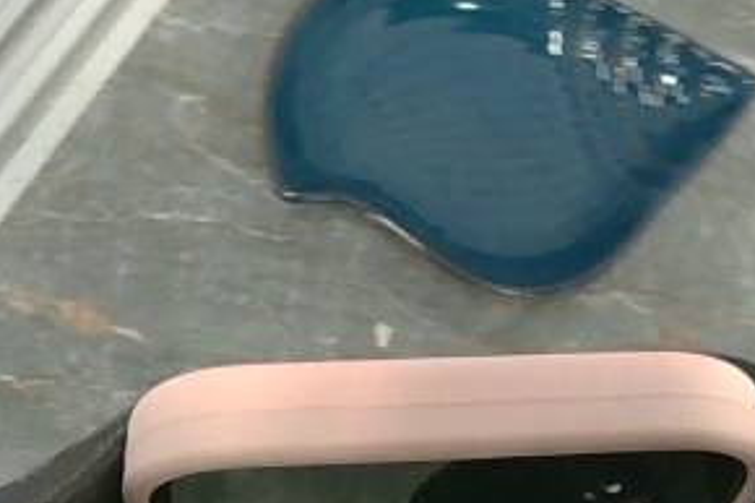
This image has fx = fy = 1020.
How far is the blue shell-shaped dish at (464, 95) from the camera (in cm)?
41.7
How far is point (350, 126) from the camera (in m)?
0.408
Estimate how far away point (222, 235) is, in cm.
40.7
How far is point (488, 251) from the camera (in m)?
0.409
